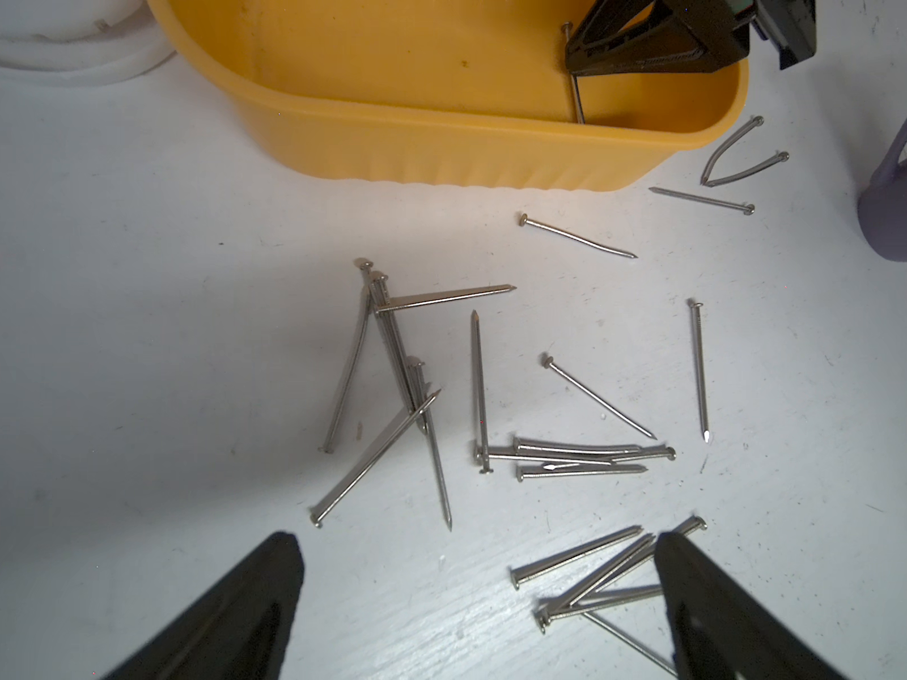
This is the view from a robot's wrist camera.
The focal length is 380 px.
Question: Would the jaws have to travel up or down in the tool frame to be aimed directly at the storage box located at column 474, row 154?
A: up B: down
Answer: A

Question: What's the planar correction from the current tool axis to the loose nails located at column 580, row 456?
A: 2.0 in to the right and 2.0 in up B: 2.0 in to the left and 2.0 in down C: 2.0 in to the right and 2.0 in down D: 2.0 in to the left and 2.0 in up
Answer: C

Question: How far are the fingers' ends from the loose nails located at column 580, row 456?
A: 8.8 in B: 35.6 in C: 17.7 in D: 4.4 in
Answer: D

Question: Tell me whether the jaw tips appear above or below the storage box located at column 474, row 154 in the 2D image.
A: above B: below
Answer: B

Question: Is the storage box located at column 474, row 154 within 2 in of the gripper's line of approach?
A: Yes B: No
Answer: B

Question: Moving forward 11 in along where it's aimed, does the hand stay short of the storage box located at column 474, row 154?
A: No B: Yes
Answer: A

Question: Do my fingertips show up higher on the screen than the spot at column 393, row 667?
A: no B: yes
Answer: B

